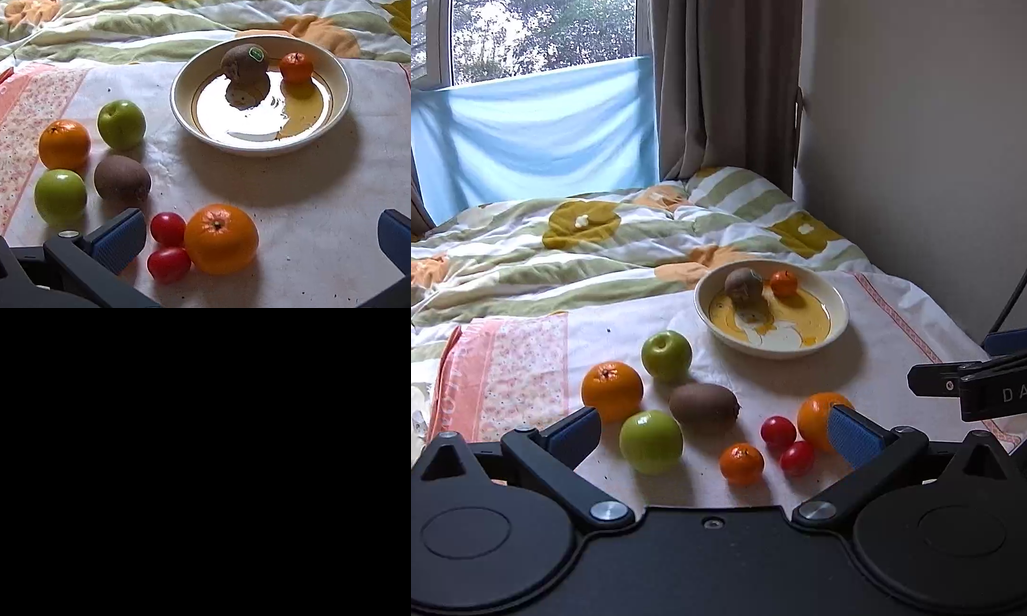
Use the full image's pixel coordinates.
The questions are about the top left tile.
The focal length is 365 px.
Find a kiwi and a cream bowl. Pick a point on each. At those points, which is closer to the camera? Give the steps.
Kiwi: pixel (245, 64), depth ≈ 41.1 cm
Cream bowl: pixel (337, 115), depth ≈ 35.1 cm
Comparison: 35.1 < 41.1
Closer: cream bowl
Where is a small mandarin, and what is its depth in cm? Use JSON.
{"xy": [296, 67], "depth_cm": 41.7}
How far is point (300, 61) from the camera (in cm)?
41.7
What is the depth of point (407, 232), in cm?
10.7
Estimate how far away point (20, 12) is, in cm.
101.9
